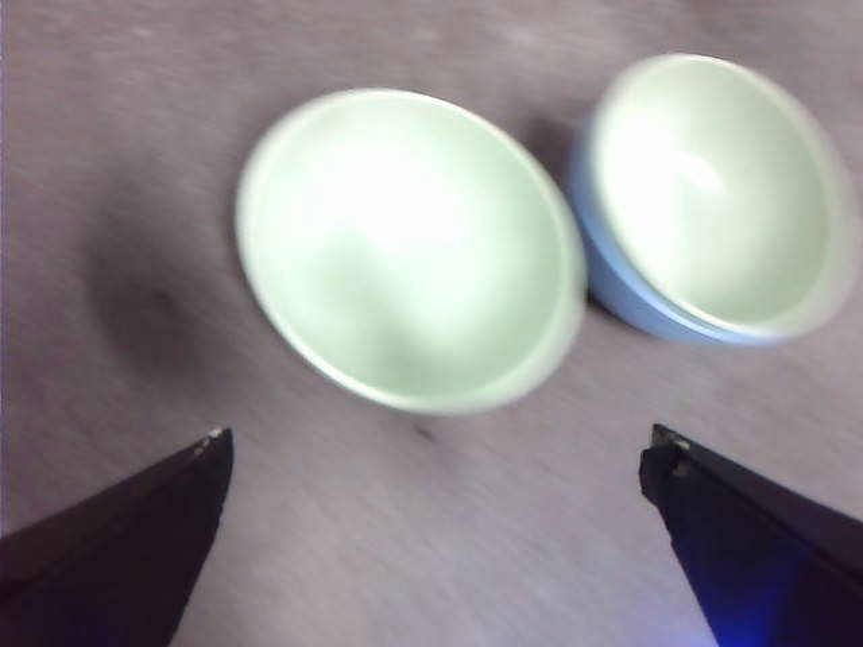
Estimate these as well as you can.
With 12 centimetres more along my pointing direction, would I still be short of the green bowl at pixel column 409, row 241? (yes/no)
yes
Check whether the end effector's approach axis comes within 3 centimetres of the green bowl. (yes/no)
yes
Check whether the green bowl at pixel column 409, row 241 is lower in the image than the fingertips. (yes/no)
no
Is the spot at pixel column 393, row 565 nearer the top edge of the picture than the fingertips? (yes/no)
no
